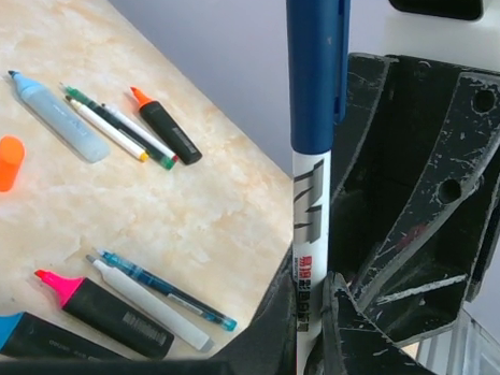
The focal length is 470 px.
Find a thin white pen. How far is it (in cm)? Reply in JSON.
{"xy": [83, 111], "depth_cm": 41.8}
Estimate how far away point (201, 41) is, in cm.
61.9
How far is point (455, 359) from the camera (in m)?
0.57
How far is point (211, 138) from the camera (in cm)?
53.1
